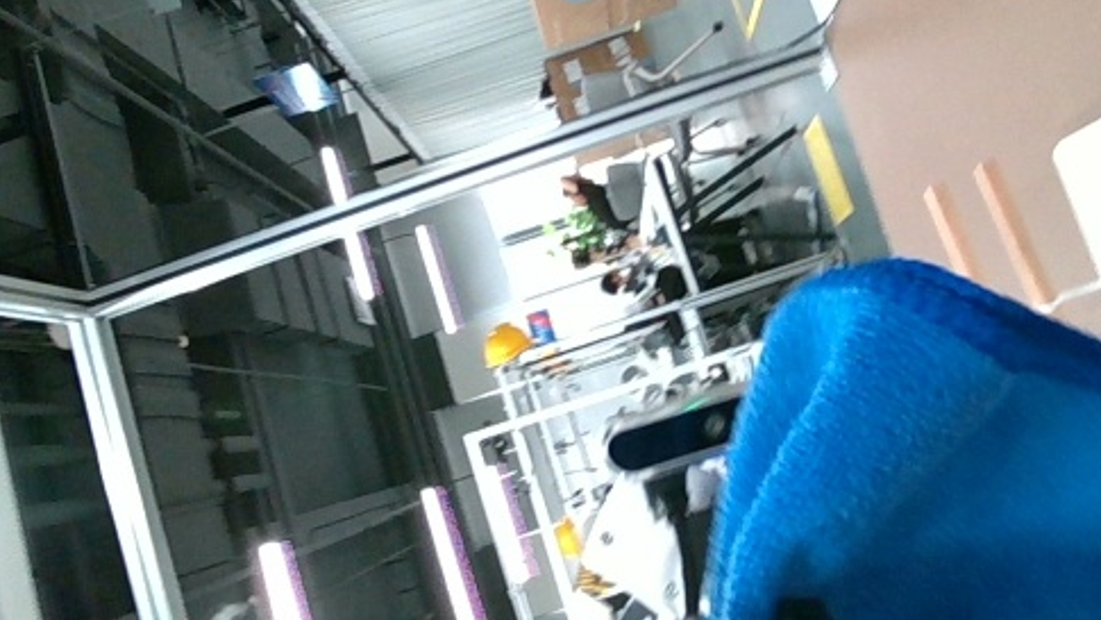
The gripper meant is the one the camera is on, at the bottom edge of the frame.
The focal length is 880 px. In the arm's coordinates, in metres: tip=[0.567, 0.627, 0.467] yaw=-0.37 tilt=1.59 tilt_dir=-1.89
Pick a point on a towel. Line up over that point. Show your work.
Towel: at (979, 523)
Where the gripper would land: (714, 557)
Error right in the image ≈ 0.000 m
Error up in the image ≈ 0.016 m
Image right, in the arm's axes = (cos(yaw), sin(yaw)) = (cos(-0.37), sin(-0.37)) = (0.932, -0.362)
Image up, in the arm's axes = (-sin(yaw), cos(yaw)) = (0.362, 0.932)
Move = error right × image right + error up × image up = 0.000 × (0.932, -0.362) + 0.016 × (0.362, 0.932) = (0.006, 0.015) m
New position = tip + move = (0.567, 0.627) + (0.006, 0.015) = (0.573, 0.642) m
Length of the move = √(0.006² + 0.015²) = 0.016 m
Lined up before the move (within 0.02 m)? 0.016 < 0.02, so yes
